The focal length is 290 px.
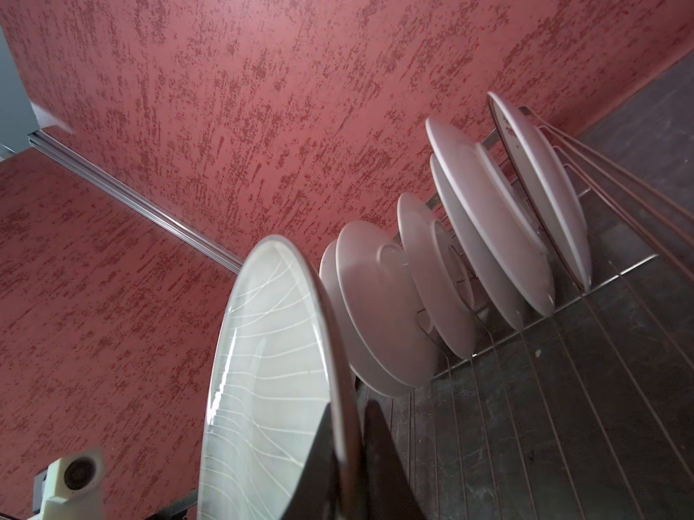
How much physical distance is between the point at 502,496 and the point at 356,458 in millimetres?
260

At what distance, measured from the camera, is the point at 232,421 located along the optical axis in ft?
0.68

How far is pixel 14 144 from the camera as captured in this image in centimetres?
76.3

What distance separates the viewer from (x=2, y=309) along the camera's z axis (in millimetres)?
624

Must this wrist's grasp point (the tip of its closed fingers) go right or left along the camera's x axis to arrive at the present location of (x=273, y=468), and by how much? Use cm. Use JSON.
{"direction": "left", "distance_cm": 3.9}

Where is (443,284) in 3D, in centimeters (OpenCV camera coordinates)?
(8.8, 2.1, 26.7)

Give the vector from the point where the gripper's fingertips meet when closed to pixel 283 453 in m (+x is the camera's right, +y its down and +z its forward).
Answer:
(-0.032, 0.044, 0.056)

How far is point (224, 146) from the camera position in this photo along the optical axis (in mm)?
617

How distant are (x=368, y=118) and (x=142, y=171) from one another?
633 mm

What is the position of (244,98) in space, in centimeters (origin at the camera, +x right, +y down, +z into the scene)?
(-18.7, -27.7, 52.8)

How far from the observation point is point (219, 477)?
0.673 ft

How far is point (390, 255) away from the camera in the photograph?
1.128 feet

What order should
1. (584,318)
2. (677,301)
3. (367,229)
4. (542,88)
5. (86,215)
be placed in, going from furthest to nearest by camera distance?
(86,215)
(542,88)
(367,229)
(584,318)
(677,301)

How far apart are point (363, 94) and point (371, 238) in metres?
0.25

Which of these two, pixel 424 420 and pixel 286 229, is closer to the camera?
pixel 424 420

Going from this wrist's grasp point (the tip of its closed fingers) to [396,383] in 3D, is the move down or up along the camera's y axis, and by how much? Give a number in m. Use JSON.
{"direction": "down", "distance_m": 0.074}

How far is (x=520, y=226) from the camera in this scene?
0.717 ft

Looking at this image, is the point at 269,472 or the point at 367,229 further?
the point at 367,229

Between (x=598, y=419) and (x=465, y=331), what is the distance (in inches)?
4.21

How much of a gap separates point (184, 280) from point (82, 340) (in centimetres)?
24.6

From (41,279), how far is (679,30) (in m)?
1.17

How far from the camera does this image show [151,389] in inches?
27.33

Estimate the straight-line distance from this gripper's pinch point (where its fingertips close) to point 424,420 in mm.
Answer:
321

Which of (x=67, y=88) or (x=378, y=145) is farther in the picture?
(x=67, y=88)

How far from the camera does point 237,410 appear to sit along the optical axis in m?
0.20

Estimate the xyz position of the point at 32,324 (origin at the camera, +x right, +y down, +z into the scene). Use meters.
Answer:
(-0.680, 0.129, 0.637)

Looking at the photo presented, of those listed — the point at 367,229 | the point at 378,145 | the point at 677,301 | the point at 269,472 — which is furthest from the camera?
the point at 378,145
